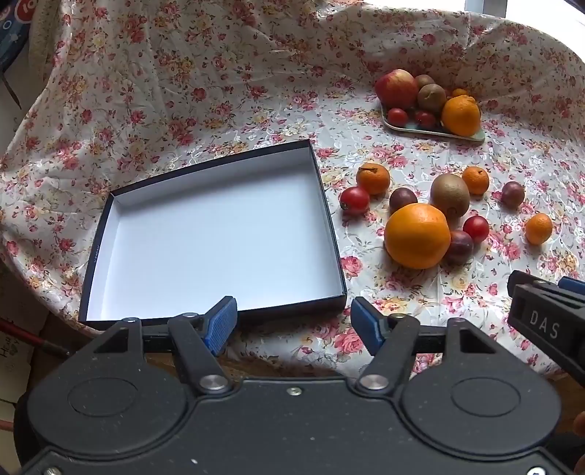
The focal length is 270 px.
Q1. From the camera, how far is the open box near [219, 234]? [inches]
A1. Approx. 13 inches

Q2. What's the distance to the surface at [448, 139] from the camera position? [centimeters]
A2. Approx. 37 centimeters

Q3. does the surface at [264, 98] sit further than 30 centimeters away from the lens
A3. Yes

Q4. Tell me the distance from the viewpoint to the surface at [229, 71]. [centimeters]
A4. Approx. 42 centimeters

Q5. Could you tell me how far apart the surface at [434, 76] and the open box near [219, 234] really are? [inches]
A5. Approx. 19 inches

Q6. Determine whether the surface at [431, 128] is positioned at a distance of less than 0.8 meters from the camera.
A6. Yes

